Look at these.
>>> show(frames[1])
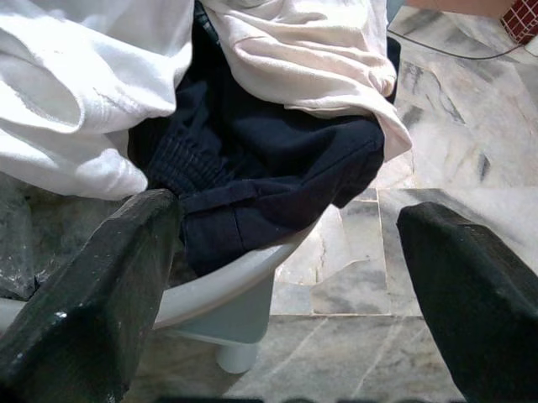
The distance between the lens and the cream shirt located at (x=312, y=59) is 21.3 centimeters.
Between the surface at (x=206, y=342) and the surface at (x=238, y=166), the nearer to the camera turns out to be the surface at (x=238, y=166).
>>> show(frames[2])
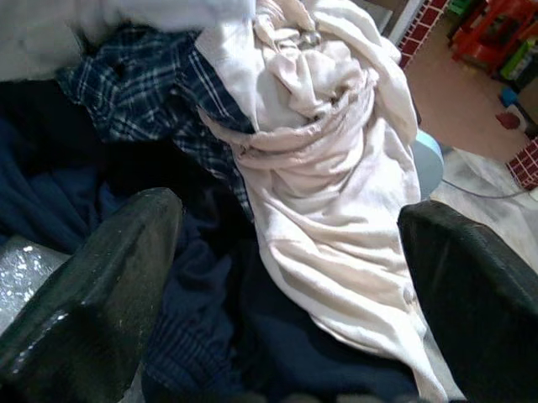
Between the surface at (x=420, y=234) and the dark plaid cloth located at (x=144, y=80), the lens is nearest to the surface at (x=420, y=234).
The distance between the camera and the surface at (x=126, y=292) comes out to 6.6 centimeters.
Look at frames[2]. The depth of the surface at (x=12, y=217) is 19.5 centimeters.
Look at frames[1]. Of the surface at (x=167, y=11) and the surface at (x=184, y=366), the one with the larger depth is the surface at (x=184, y=366).
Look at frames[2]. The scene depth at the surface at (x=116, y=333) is 6.4 centimeters.
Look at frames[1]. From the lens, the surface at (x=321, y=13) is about 22.7 centimeters away.
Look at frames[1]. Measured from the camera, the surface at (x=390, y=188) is 99.7 centimeters away.
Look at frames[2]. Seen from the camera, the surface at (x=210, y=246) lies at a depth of 23.2 centimeters.
